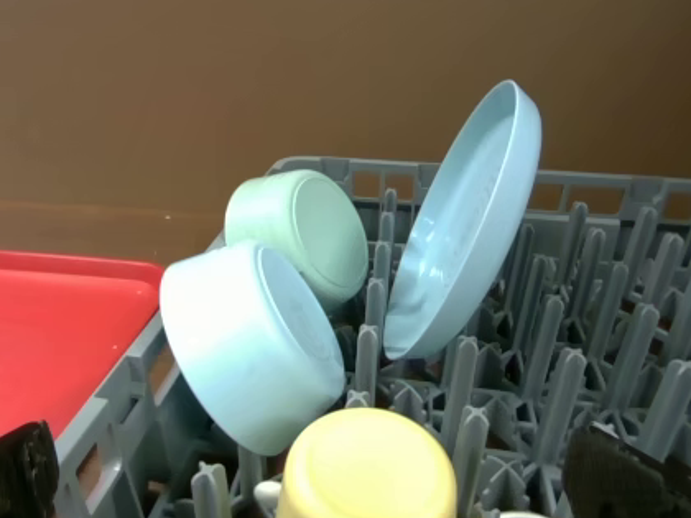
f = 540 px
Let me know the depth of the cup near (x=367, y=479). In metres, please. 0.171 m.
point (x=127, y=208) vs point (x=232, y=469), which is further away Point (x=127, y=208).
Measured from the camera, is point (x=10, y=224) farther than point (x=137, y=423)? Yes.
